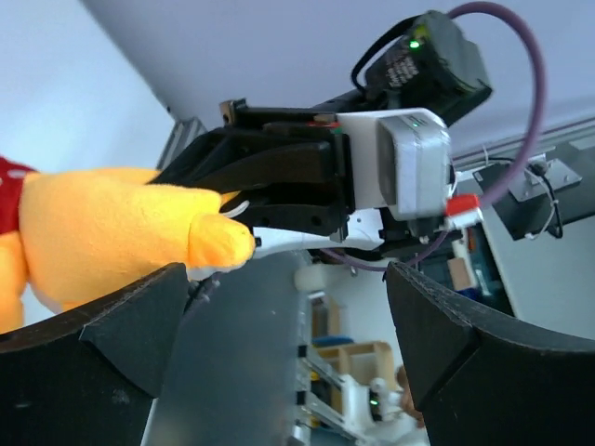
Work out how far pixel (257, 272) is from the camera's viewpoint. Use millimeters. 818 mm
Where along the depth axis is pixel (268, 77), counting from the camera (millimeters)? 650 mm
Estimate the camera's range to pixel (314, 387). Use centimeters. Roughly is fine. 98 cm
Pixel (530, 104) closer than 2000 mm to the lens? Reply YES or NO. YES
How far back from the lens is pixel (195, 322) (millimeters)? 578 mm
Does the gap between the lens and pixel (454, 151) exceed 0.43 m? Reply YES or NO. YES
